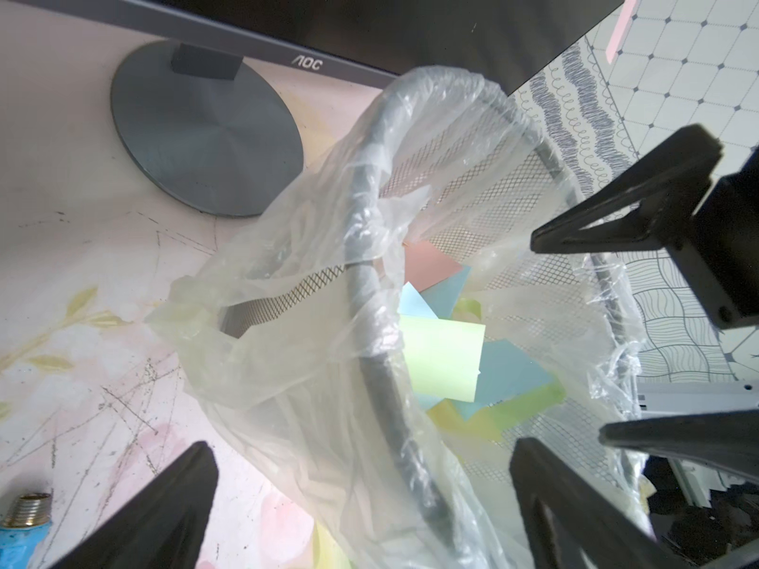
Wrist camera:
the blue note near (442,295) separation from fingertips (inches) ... 7.0
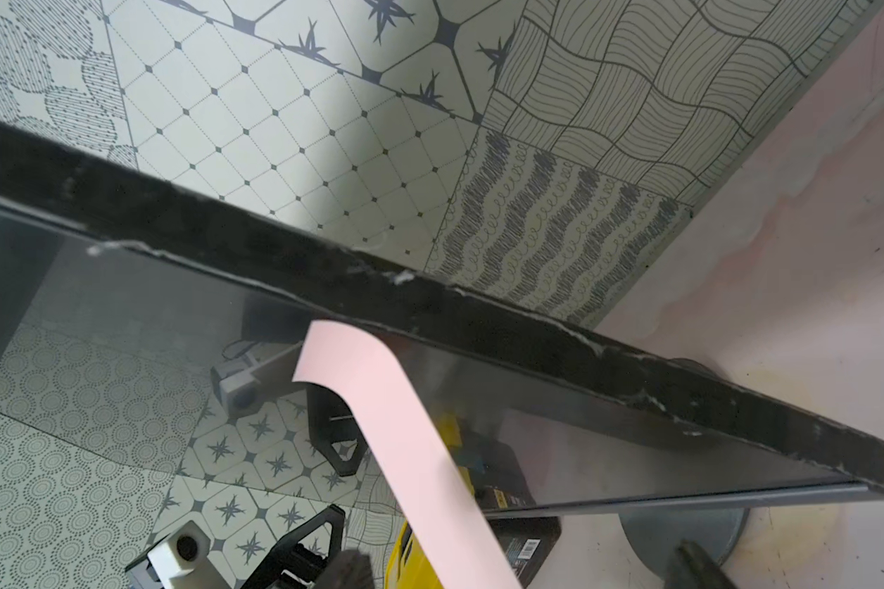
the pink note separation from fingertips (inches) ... 2.2
